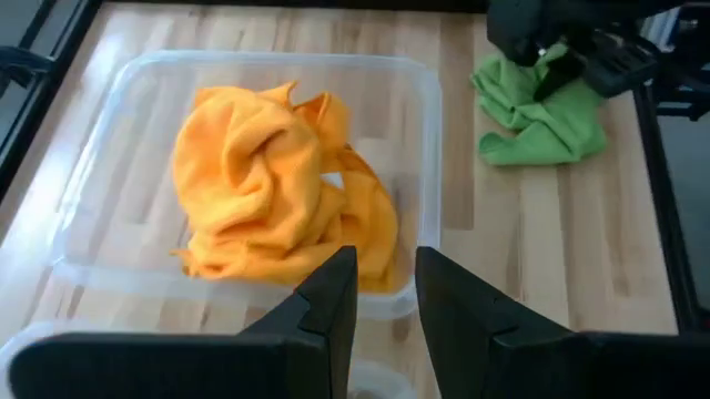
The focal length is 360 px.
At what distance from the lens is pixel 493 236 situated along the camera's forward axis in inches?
14.31

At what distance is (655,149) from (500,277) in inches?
9.13

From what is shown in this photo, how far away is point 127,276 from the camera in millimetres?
373

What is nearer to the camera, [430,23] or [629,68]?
[629,68]

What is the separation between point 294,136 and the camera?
0.232 m

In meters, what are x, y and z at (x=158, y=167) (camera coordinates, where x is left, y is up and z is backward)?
(0.233, 0.041, -0.417)

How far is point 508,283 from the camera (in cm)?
34.6

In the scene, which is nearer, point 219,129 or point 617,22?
point 219,129

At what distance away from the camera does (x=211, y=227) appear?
227 mm

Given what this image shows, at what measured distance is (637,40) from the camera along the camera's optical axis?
0.303 metres

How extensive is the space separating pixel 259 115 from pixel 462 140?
251 millimetres

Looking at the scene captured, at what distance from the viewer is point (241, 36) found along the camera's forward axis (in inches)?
19.02

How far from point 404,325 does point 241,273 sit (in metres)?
0.187

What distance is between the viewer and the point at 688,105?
0.568 m

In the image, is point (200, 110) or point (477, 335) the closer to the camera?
point (477, 335)

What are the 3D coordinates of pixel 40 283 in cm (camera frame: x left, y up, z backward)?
(33.6, -8.5, -37.7)

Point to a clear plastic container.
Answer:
(427, 166)

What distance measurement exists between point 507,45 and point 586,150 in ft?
0.485
